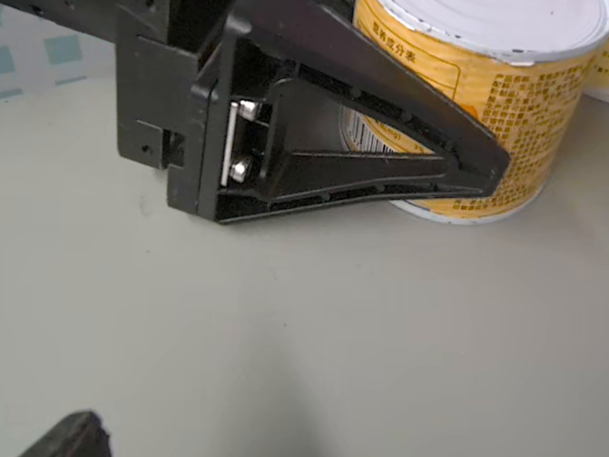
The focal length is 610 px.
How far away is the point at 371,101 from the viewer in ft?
0.480

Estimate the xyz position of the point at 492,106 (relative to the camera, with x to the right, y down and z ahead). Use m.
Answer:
(0.049, -0.030, 0.153)

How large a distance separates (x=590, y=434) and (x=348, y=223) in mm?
81

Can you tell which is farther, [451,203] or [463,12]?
[451,203]

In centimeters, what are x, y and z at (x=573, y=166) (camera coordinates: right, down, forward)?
(9.3, -2.0, 19.9)

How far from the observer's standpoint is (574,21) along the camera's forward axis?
0.149m

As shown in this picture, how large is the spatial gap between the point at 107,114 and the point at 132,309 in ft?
0.223

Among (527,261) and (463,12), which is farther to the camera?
(527,261)

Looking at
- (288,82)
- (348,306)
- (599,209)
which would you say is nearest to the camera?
(288,82)

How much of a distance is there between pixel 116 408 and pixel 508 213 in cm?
11.6

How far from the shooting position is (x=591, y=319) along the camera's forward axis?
0.166 metres

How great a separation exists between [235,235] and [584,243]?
0.343 ft

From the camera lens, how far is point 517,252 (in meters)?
0.179

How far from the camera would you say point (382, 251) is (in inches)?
6.99

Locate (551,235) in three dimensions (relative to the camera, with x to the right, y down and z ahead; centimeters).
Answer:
(7.6, 0.2, 18.3)

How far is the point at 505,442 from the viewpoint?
0.486 ft

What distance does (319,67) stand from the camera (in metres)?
0.137

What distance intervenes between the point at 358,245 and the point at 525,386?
5.6cm

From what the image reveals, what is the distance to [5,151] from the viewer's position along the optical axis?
0.193 m

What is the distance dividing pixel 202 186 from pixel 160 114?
2.0 cm

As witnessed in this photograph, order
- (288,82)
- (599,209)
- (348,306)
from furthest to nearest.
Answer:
(599,209)
(348,306)
(288,82)

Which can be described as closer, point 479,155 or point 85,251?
point 479,155

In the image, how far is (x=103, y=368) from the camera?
157 mm
